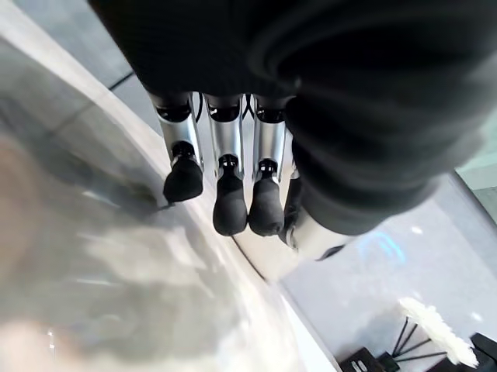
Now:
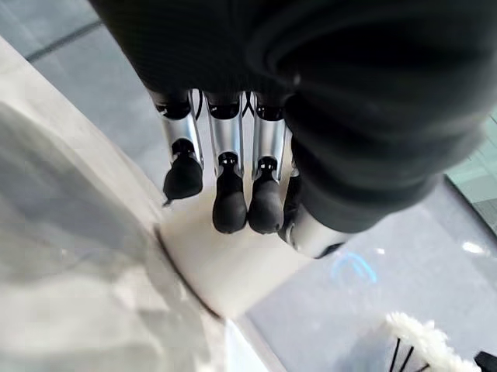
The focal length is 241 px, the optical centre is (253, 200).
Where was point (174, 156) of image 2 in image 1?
on the gripper
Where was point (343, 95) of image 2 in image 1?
on the gripper
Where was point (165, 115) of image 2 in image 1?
on the gripper
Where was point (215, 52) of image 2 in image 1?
on the gripper
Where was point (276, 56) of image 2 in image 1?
on the gripper
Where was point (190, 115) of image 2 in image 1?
on the gripper
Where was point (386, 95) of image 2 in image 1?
on the gripper
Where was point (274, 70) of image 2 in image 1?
on the gripper
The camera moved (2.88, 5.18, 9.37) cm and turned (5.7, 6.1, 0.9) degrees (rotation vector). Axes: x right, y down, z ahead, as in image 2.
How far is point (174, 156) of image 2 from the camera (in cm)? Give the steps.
Same point in image 1: it moves with the camera, so can't triangulate
Estimated depth: about 12.9 cm
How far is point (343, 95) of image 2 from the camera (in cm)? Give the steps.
Same point in image 1: it moves with the camera, so can't triangulate
Estimated depth: about 5.4 cm
